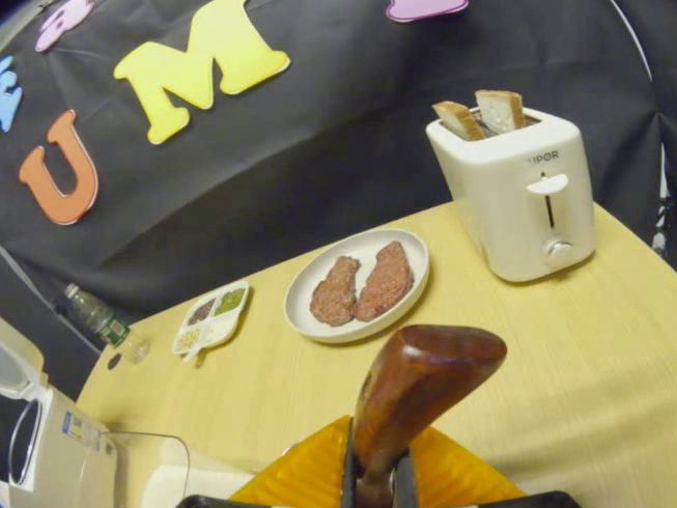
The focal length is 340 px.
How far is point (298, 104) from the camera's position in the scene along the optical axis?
577 mm

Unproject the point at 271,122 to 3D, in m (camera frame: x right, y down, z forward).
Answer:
(-0.136, -0.295, 0.599)

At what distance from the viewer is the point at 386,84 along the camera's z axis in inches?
21.35

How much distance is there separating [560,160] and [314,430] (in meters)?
0.347

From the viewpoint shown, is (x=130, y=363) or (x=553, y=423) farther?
(x=130, y=363)

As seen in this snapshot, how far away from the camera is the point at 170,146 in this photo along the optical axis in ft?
2.044

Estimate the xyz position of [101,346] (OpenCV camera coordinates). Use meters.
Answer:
(-0.852, 0.333, 0.904)

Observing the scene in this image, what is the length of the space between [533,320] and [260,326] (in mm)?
363

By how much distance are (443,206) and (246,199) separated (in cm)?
40.2

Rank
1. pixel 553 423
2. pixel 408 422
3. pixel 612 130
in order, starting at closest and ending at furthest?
pixel 408 422
pixel 553 423
pixel 612 130

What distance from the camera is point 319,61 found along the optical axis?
1.732ft

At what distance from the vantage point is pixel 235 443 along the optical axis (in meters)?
0.293

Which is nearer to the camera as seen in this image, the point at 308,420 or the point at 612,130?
the point at 308,420

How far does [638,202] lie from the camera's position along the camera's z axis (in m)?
0.552

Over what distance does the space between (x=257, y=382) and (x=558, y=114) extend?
0.748 m

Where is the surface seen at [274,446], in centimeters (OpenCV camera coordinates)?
(-6.9, 21.0, 27.0)

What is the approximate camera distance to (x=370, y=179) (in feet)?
2.131

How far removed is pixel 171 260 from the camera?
755 mm

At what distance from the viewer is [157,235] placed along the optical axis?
0.720 metres

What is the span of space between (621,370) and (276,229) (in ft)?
2.189

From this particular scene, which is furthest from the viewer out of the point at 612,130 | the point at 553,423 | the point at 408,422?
the point at 612,130

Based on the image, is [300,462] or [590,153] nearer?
[300,462]

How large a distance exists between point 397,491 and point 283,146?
2.128ft
